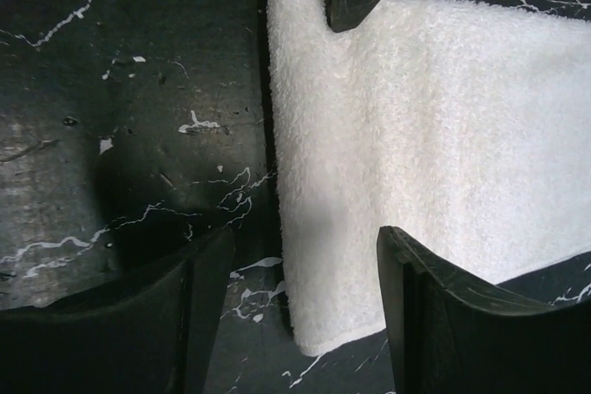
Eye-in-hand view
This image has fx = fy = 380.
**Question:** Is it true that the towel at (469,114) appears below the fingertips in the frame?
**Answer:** no

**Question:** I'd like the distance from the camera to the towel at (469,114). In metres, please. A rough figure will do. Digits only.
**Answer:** 0.21

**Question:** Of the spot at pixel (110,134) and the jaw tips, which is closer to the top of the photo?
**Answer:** the spot at pixel (110,134)

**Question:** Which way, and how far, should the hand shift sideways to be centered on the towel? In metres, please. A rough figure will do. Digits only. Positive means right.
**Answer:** +0.09

